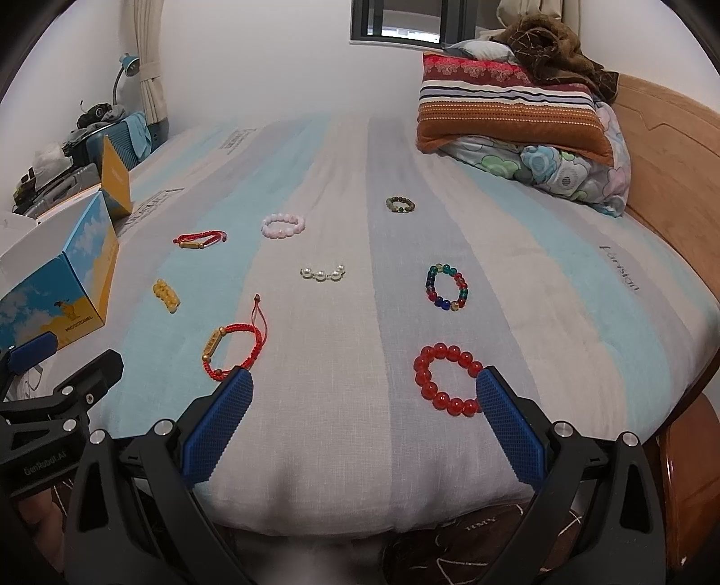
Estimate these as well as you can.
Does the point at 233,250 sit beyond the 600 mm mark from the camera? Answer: no
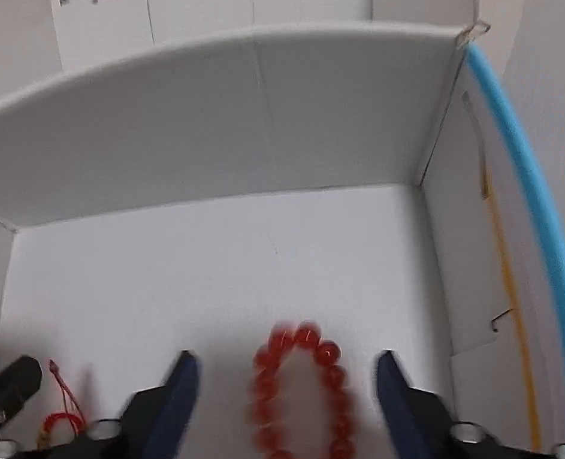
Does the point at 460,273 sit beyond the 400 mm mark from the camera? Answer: no
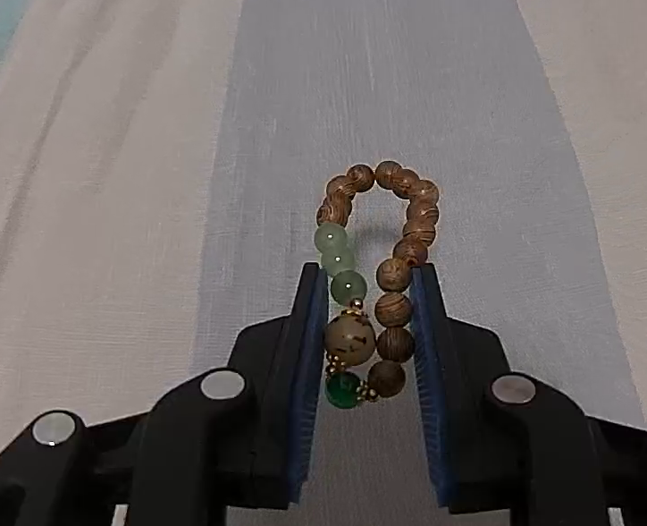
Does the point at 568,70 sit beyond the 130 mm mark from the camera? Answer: yes
